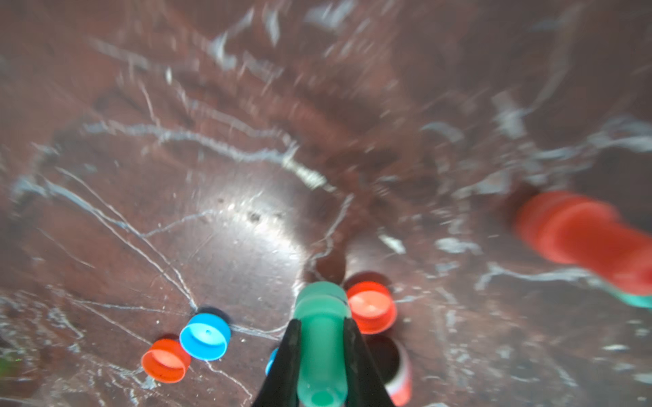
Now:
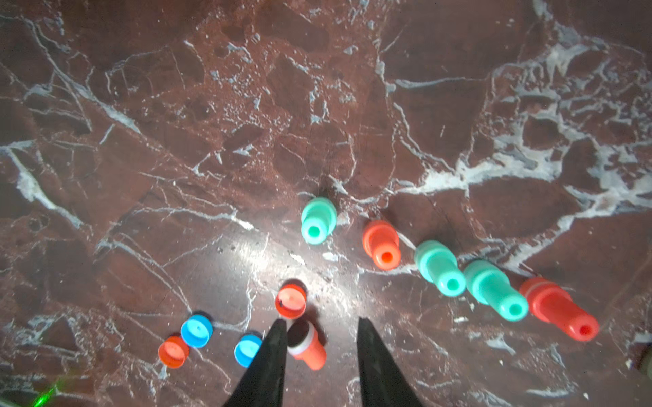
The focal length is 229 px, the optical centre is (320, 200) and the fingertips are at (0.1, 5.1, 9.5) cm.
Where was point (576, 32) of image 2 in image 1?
out of view
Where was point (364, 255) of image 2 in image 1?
[512, 249]
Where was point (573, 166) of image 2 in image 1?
out of view
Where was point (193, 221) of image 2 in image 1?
[205, 161]
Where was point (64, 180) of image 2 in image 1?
out of view
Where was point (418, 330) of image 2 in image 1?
[547, 356]
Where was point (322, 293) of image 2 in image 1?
[419, 297]
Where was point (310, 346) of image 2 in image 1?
[405, 381]
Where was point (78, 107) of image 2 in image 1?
out of view
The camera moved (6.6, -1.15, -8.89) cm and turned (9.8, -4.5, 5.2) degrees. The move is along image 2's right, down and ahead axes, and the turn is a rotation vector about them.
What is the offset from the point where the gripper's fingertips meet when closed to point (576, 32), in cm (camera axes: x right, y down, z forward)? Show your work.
In image 1: out of view, so can't triangulate
Depth by eye: about 14.6 cm
Right of the camera: about 16.4 cm
Down from the camera: about -10.0 cm
Offset = (right, down, depth) - fingertips = (16.4, -10.0, 14.6) - (0.1, 5.1, 9.5) = (16.3, -15.1, 5.1) cm
Between the fingers? no
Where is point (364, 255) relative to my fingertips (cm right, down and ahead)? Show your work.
In image 1: (512, 249)
Lens distortion: small
Without the rotation = (512, 249) rotated by (-9.8, 4.5, -5.2) degrees = (562, 276)
Shift in x = 562 - 364 = 198 px
Pixels from centre = 562 - 320 = 242 px
Depth = (focal length * move right - pixels from centre * move ahead) / shift = (229 * 6.6 - 242 * (-8.89)) / 198 = (1511.4 - (-2151.38)) / 198 = 3662.78 / 198 = 18.5 cm
Right of the camera: about 3.6 cm
Down from the camera: about 4.2 cm
Offset = (right, down, depth) - fingertips = (3.6, 4.2, 18.5) - (0.1, 5.1, 9.5) = (3.5, -0.9, 9.0) cm
Between the fingers? no
